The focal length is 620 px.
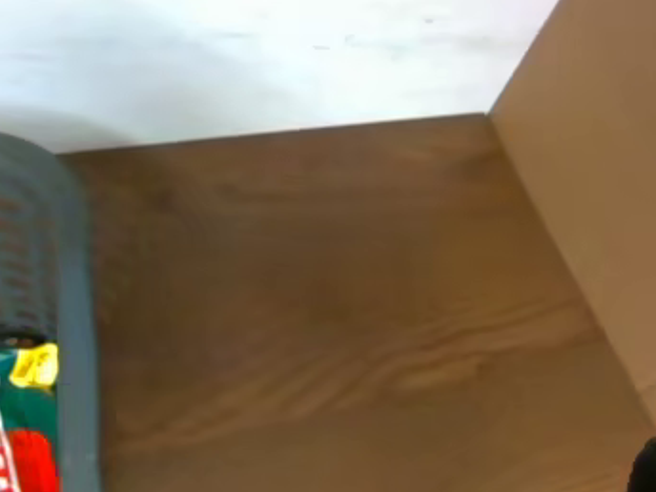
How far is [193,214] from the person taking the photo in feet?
2.260

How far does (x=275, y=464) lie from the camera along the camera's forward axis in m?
0.565

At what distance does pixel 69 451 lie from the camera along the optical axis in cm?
27.5

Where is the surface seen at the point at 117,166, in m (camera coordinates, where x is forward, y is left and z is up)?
(0.701, 0.242, 0.091)

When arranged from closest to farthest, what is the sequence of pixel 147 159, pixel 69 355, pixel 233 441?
pixel 69 355 → pixel 233 441 → pixel 147 159

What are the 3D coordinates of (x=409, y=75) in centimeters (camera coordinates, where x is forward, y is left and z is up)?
(76.0, -9.6, 20.5)

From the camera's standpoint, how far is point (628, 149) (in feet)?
2.141

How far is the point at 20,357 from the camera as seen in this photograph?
1.490ft

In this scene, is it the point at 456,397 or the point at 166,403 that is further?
the point at 456,397

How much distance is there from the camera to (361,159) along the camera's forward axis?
78.4cm

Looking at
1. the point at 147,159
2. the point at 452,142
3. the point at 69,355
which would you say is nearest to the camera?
the point at 69,355

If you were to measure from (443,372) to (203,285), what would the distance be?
268mm

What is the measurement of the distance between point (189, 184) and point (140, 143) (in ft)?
0.261

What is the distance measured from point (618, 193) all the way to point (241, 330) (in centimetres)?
42.4

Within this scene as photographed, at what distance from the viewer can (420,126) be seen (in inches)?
32.82

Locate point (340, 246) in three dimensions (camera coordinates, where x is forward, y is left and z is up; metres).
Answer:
(0.707, -0.013, -0.002)

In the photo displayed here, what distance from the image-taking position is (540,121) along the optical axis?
2.530 ft

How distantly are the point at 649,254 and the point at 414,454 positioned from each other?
12.43 inches

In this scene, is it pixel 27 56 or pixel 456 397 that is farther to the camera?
pixel 456 397

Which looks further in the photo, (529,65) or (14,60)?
(529,65)

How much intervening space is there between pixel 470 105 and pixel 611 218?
25.5 cm

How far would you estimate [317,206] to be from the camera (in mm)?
730

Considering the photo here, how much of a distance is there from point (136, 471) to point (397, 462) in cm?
24.4
